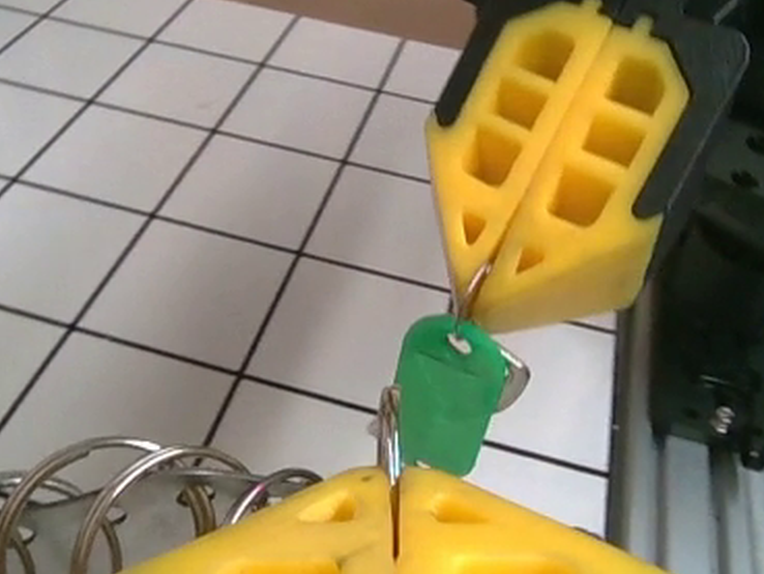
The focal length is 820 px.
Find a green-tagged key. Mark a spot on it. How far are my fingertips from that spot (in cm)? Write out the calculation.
Where the fingertips would meet: at (389, 512), depth ≈ 9.4 cm
Green-tagged key: at (452, 365), depth ≈ 16.3 cm
Ahead = object depth - fingertip depth = 16.3 - 9.4 = 6.9 cm
Right of the fingertips ≈ 1.4 cm
Down from the fingertips ≈ -0.4 cm
Total distance = √(ahead² + right² + down²) = √(6.9² + 1.4² + (-0.4)²) = 7.1 cm
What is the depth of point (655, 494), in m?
0.413
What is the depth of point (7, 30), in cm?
68.0
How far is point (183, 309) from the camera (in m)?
0.472
